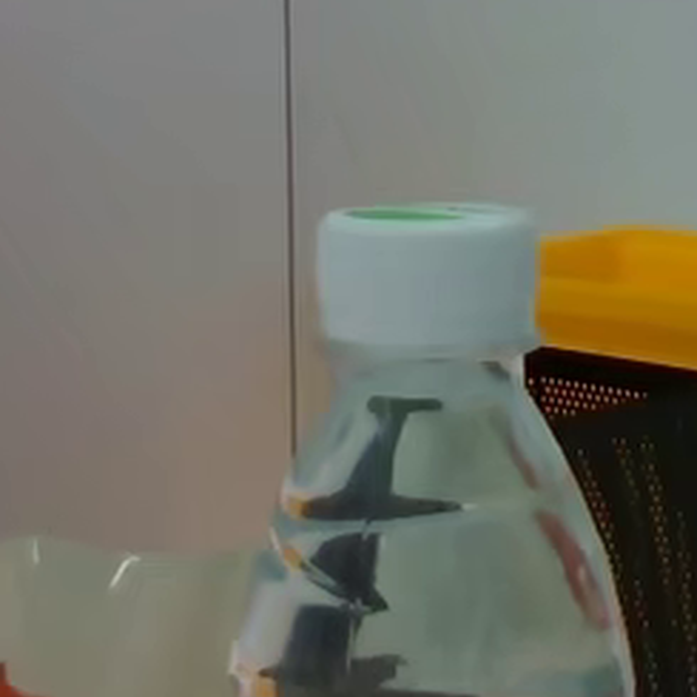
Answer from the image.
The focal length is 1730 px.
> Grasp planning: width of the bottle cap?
21 millimetres
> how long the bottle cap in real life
30 millimetres
